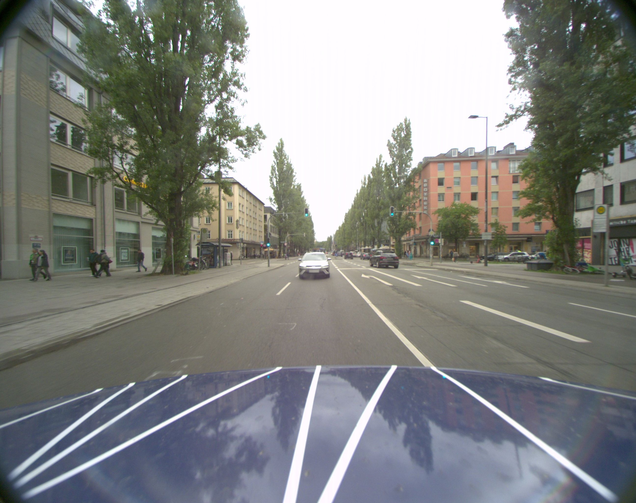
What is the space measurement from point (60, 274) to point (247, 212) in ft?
125

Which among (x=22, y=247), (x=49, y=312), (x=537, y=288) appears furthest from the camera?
(x=22, y=247)

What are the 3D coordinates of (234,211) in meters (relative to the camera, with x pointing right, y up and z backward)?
(-17.42, 8.65, -45.81)

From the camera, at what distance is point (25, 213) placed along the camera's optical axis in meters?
13.0

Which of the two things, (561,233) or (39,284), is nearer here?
(39,284)

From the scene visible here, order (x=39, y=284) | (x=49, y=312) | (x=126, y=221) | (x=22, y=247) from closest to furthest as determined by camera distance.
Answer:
(x=49, y=312) → (x=39, y=284) → (x=22, y=247) → (x=126, y=221)

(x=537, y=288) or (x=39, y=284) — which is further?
(x=39, y=284)

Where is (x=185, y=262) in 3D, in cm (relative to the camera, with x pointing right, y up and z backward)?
(-936, -59, -1564)

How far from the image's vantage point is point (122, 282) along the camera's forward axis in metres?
12.5

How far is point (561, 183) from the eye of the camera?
14.3m

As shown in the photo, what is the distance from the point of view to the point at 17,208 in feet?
41.7

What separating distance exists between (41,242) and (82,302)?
11.1 metres

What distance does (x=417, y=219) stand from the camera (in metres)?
48.8

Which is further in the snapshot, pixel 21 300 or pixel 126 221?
pixel 126 221

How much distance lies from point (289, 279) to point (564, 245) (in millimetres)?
18016

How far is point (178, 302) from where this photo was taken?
7541 millimetres

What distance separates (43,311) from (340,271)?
48.9 feet

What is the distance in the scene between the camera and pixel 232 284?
11838 millimetres

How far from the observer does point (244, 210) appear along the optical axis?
49.7 metres

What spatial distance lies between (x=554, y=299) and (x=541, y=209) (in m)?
10.2

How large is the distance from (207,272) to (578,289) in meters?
21.5

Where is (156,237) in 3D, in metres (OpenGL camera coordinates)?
(-17.67, 1.75, -24.19)

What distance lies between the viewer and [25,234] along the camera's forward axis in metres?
13.0
